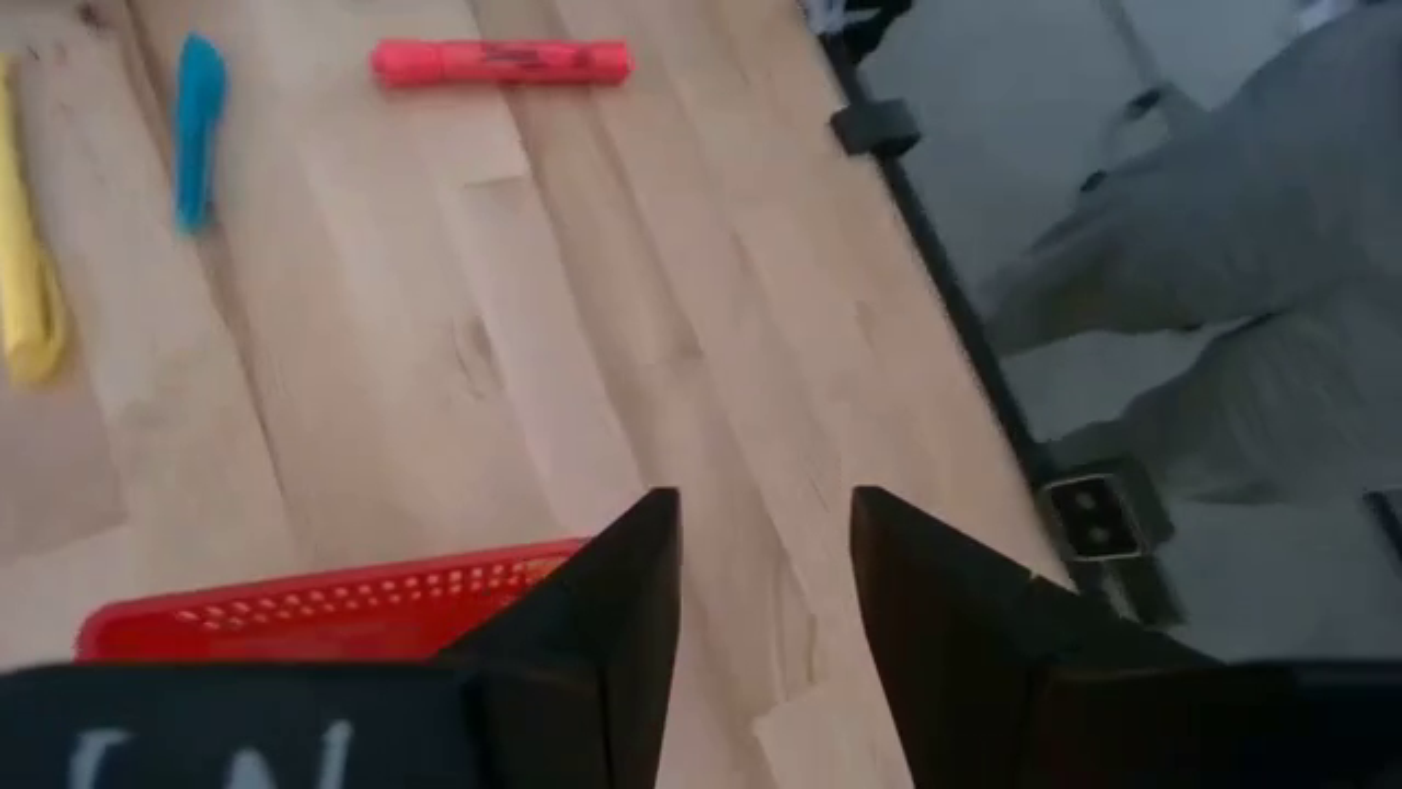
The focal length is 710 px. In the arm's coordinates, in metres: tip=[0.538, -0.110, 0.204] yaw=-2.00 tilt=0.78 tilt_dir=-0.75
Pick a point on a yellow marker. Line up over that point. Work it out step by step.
Yellow marker: pixel (31, 299)
Going straight down, the gripper lands at: (589, 623)
Error right in the picture ≈ -0.208 m
Error up in the picture ≈ 0.103 m
Picture right, in the arm's axes = (cos(yaw), sin(yaw)) = (cos(-2.00), sin(-2.00)) = (-0.416, -0.909)
Picture up, in the arm's axes = (-sin(yaw), cos(yaw)) = (0.909, -0.416)
Move = error right * picture right + error up * picture up = -0.208 * (-0.416, -0.909) + 0.103 * (0.909, -0.416) = (0.180, 0.146) m
New position = tip + move = (0.538, -0.110) + (0.180, 0.146) = (0.718, 0.036) m
Length of the move = sqrt(0.180^2 + 0.146^2) = 0.232 m
Lined up to begin with (within 0.02 m)? 0.232 >= 0.02, so no
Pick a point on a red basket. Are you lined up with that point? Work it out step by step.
Red basket: pixel (386, 612)
Going straight down, the gripper lands at: (589, 623)
Error right in the picture ≈ -0.076 m
Error up in the picture ≈ 0.000 m
Picture right, in the arm's axes = (cos(yaw), sin(yaw)) = (cos(-2.00), sin(-2.00)) = (-0.416, -0.909)
Picture up, in the arm's axes = (-sin(yaw), cos(yaw)) = (0.909, -0.416)
Move = error right * picture right + error up * picture up = -0.076 * (-0.416, -0.909) + 0.000 * (0.909, -0.416) = (0.032, 0.069) m
New position = tip + move = (0.538, -0.110) + (0.032, 0.069) = (0.570, -0.041) m
Length of the move = sqrt(0.032^2 + 0.069^2) = 0.076 m
Lined up (within 0.02 m)? 0.076 >= 0.02, so no
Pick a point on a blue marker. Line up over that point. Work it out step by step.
Blue marker: pixel (202, 77)
Going straight down, the gripper lands at: (589, 623)
Error right in the picture ≈ -0.176 m
Error up in the picture ≈ 0.207 m
Picture right, in the arm's axes = (cos(yaw), sin(yaw)) = (cos(-2.00), sin(-2.00)) = (-0.416, -0.909)
Picture up, in the arm's axes = (-sin(yaw), cos(yaw)) = (0.909, -0.416)
Move = error right * picture right + error up * picture up = -0.176 * (-0.416, -0.909) + 0.207 * (0.909, -0.416) = (0.261, 0.074) m
New position = tip + move = (0.538, -0.110) + (0.261, 0.074) = (0.799, -0.036) m
Length of the move = sqrt(0.261^2 + 0.074^2) = 0.271 m
Lined up to begin with (within 0.02 m)? 0.271 >= 0.02, so no
